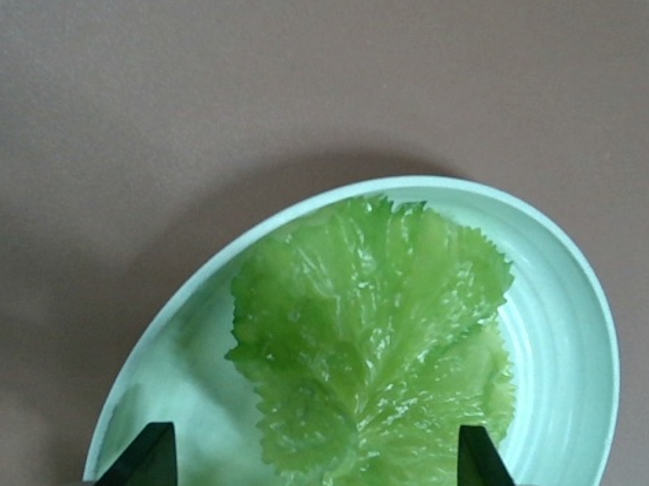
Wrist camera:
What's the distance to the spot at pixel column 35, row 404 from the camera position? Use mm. Its depth is about 161 millimetres.
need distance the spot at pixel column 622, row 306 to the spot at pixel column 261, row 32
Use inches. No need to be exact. approx 8 inches
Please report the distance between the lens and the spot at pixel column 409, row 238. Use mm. The spot at pixel column 409, row 238 sits about 176 millimetres away.
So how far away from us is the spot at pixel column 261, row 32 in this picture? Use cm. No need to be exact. Approximately 16 centimetres.
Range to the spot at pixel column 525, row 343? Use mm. The depth is 209 millimetres.
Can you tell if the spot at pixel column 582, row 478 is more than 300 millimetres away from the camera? no
